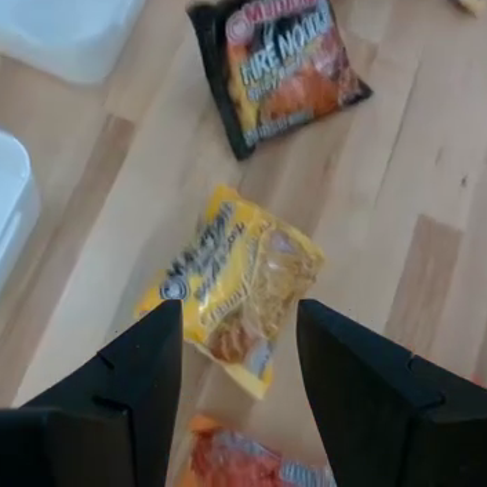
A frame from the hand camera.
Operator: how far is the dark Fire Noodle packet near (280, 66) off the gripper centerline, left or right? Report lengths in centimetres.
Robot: That's 5.7 cm right.
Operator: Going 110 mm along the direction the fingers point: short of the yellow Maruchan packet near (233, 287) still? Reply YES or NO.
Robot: YES
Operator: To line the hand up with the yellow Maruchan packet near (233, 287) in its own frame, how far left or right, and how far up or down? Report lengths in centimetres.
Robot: Go 1.5 cm right and 9.1 cm down.
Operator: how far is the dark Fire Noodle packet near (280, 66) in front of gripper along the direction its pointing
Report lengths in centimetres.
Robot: I'd say 30.4 cm.
